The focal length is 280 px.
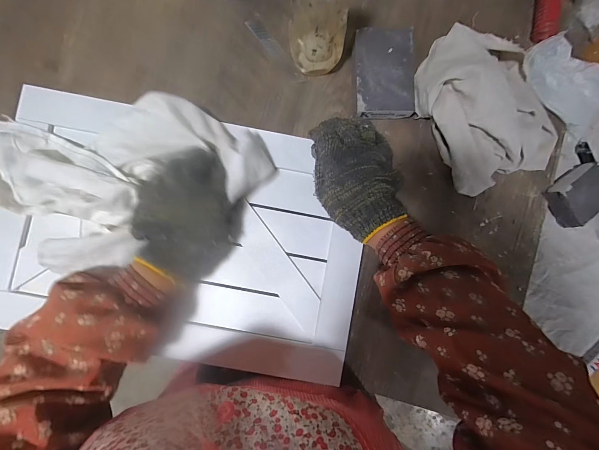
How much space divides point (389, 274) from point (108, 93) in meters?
0.384

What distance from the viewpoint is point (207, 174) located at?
0.940ft

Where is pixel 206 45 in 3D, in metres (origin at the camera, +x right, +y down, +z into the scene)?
(-0.115, -0.221, 0.350)

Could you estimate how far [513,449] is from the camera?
0.580ft

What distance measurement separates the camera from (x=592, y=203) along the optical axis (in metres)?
0.350

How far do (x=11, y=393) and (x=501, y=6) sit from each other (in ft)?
2.148

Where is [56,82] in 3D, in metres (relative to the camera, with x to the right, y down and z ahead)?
(-0.293, -0.172, 0.341)

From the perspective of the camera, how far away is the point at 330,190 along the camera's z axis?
291mm

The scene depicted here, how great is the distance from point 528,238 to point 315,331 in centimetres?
29.1

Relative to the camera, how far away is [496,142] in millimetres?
318

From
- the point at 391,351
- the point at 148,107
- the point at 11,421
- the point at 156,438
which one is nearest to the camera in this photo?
the point at 156,438

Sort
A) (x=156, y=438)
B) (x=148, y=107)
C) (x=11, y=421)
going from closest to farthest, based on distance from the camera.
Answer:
(x=156, y=438)
(x=11, y=421)
(x=148, y=107)

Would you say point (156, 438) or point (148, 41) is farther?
point (148, 41)

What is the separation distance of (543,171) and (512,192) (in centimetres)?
4.9

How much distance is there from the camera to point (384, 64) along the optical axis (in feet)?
1.099

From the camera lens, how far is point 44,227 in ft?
1.093

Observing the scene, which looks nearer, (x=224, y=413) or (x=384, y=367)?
(x=224, y=413)

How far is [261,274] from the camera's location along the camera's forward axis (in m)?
0.329

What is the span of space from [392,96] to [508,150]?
0.467 ft

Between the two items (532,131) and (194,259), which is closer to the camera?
(194,259)

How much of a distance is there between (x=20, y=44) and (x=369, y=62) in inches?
16.55

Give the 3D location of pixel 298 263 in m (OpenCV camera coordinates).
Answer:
(-0.001, 0.045, 0.333)

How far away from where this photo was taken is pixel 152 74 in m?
0.347
